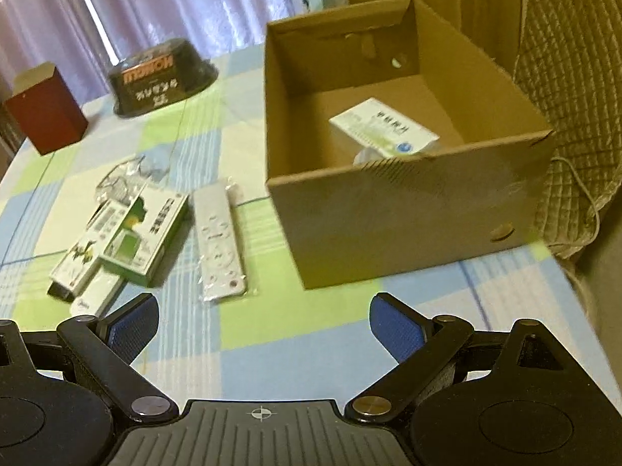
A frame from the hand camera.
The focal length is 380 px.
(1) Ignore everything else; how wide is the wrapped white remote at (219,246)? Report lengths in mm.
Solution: 41 mm
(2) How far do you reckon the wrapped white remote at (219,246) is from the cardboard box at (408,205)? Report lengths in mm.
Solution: 192 mm
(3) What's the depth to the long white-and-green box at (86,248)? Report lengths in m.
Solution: 0.395 m
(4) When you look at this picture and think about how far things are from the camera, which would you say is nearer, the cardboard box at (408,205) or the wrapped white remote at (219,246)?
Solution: the cardboard box
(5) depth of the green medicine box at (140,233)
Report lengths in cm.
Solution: 38.0 cm
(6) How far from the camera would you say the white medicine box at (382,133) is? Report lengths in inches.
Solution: 15.8 in
